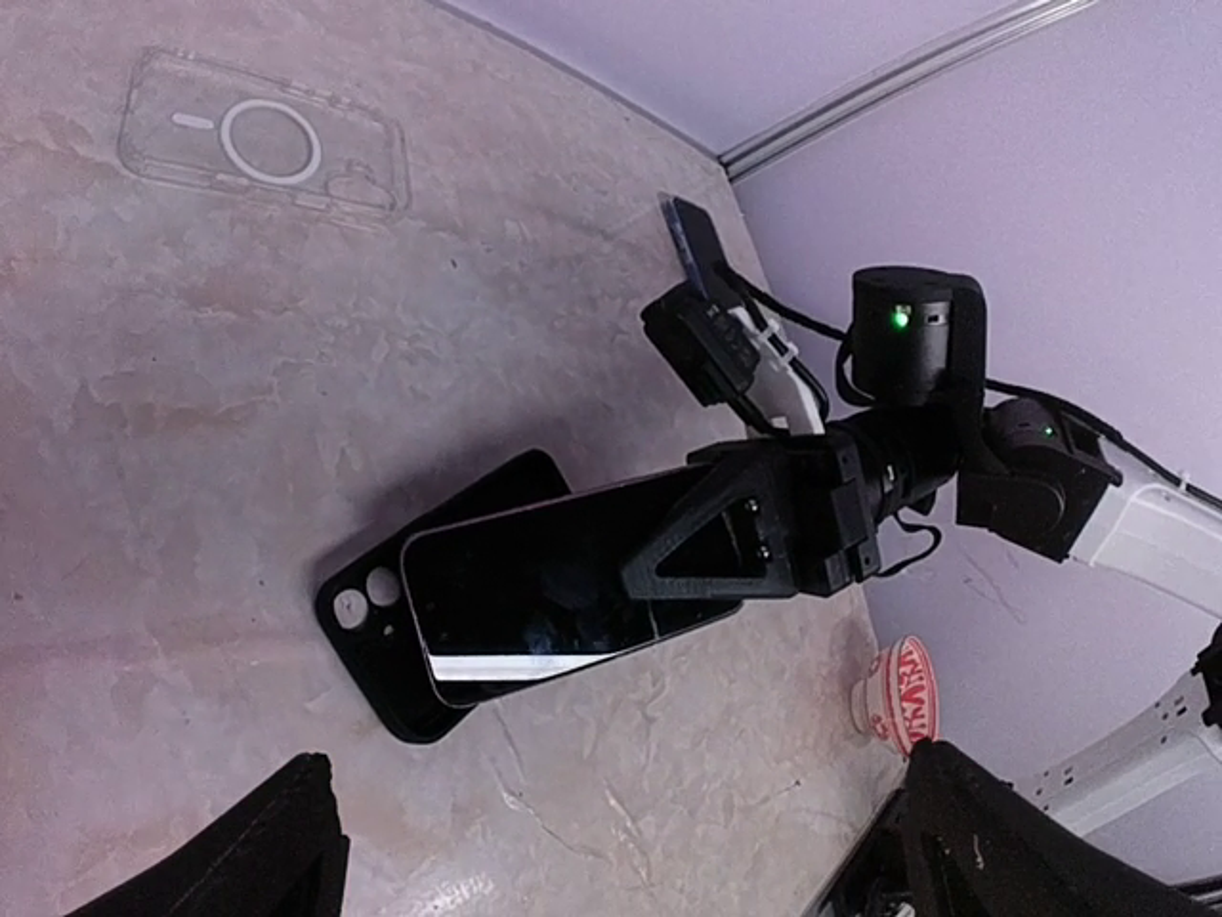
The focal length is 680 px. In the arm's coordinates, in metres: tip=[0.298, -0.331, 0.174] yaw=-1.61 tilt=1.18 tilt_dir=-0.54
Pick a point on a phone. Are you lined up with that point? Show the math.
Phone: at (520, 602)
Where the gripper would land, going straight down: (248, 768)
Offset right in the image ≈ 0.085 m
Offset up in the image ≈ 0.073 m
Image right, in the arm's axes = (cos(yaw), sin(yaw)) = (cos(-1.61), sin(-1.61)) = (-0.039, -0.999)
Image up, in the arm's axes = (-sin(yaw), cos(yaw)) = (0.999, -0.039)
Move = offset right × image right + offset up × image up = 0.085 × (-0.039, -0.999) + 0.073 × (0.999, -0.039) = (0.070, -0.088) m
New position = tip + move = (0.298, -0.331) + (0.070, -0.088) = (0.368, -0.419) m
Distance to move = √(0.070² + (-0.088)²) = 0.112 m
Lined up (within 0.02 m)? 0.112 ≥ 0.02, so no
